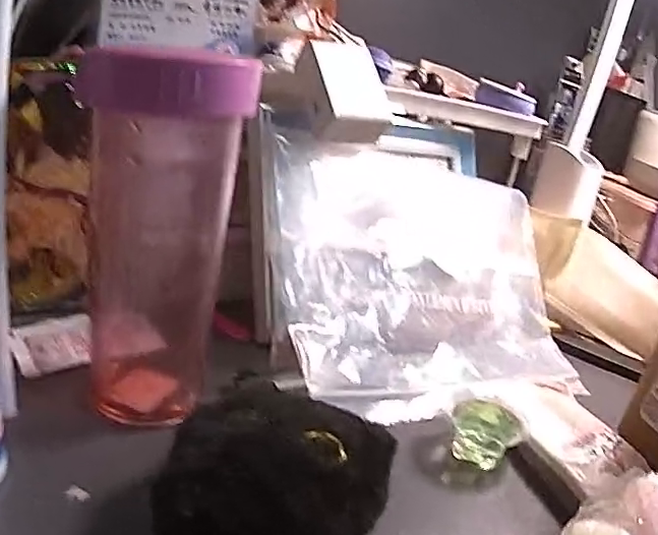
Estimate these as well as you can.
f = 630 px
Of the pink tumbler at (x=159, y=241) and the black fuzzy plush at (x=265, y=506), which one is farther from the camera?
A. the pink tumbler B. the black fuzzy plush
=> A.
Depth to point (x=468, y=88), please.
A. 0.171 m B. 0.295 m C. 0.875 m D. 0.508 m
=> D.
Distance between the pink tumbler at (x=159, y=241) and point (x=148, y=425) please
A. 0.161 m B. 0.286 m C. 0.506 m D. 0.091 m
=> D.
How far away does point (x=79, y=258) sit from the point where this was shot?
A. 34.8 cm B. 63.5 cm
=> A.
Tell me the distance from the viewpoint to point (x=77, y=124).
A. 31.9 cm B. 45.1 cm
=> A.
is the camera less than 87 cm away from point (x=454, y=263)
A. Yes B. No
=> A.
